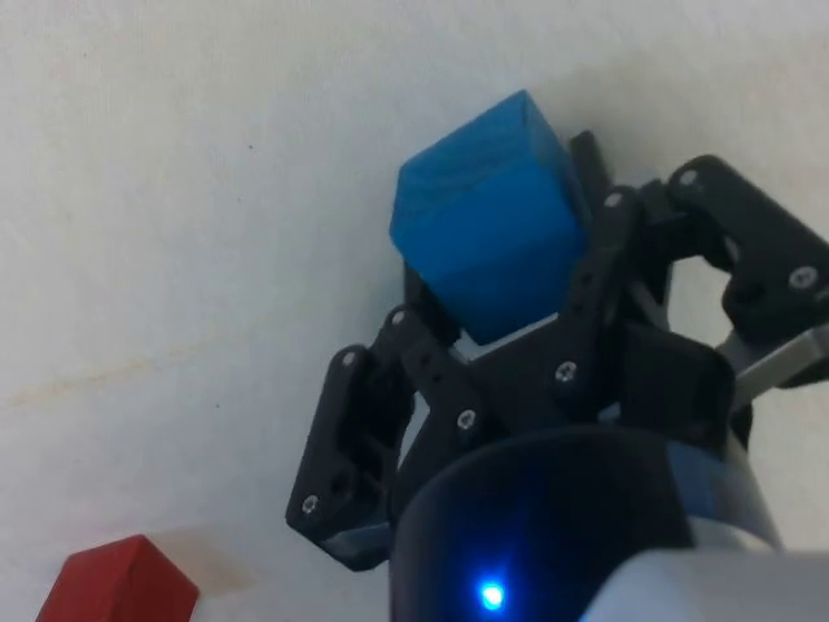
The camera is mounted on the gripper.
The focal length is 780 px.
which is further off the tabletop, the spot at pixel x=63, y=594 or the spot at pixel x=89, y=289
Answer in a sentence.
It's the spot at pixel x=63, y=594.
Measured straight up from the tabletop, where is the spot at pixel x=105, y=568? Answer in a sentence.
It's 0.016 metres up.
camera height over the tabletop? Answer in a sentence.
The camera is at 0.246 metres.
